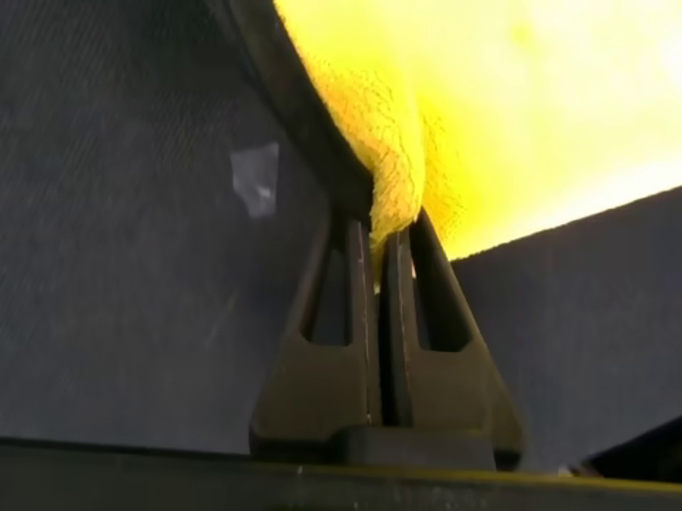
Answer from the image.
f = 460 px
**Question:** From where the camera sits, does the point at [596, 338] lie nearer than the point at [83, 198]? Return JSON.
**Answer:** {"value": false}

**Question:** Does the point at [640, 305] sit beyond the 20 inches mark from the camera? Return JSON.
**Answer:** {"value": false}

**Question:** What distance separates the point at [174, 229] from the camera in inches? Round it. Return JSON.
**Answer:** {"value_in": 7}

**Question:** Need depth of the point at [185, 359] from the camera. I need it in inches. Round it. Return JSON.
**Answer:** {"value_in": 7}

**Question:** Distance from camera to the point at [641, 396]: does it exceed 18 inches? Return JSON.
**Answer:** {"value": false}

